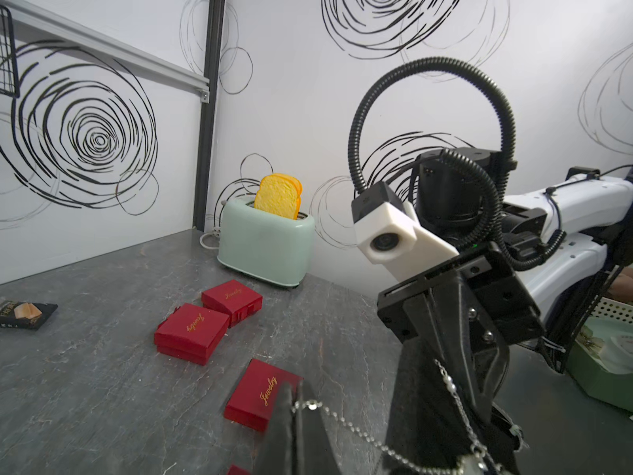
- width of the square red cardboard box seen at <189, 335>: 9.3 cm.
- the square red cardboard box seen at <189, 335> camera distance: 39.9 cm.
